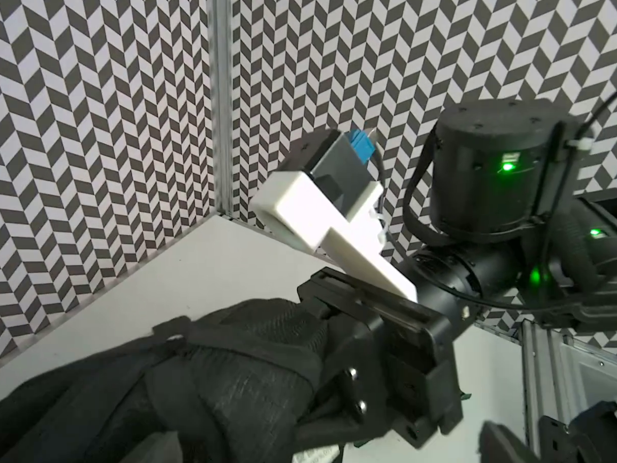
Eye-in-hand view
Query: I'd like the distance from the camera to the spot at <522, 378>.
Result: In this image, the depth of the spot at <522, 378> is roughly 56.7 centimetres.
Query: So how far away from us is the spot at <170, 61> in this picture?
Result: The distance between the lens and the spot at <170, 61> is 60.2 centimetres.
Query: How far does the spot at <412, 315> lie from the point of view of this shot?
Result: The spot at <412, 315> lies at roughly 16.4 centimetres from the camera.
Query: I want to know how far the spot at <230, 129> is from the camera.
Result: Measured from the camera, the spot at <230, 129> is 78.3 centimetres away.
Query: How much distance separates the camera from the spot at <274, 92>?
Result: The distance between the lens and the spot at <274, 92> is 69.9 centimetres.
Query: Which object lies further away from the lens, the spot at <445, 4> or the spot at <529, 115>?
Result: Of the spot at <445, 4> and the spot at <529, 115>, the camera is farther from the spot at <445, 4>.
Query: In three-dimensional space, how far apart are the spot at <412, 315> and the spot at <170, 61>?
Result: A string stretched from the spot at <412, 315> to the spot at <170, 61> would measure 61.8 centimetres.
Query: How far do you reckon the spot at <274, 92> is from the spot at <522, 378>?
Result: The distance of the spot at <274, 92> from the spot at <522, 378> is about 65.3 centimetres.
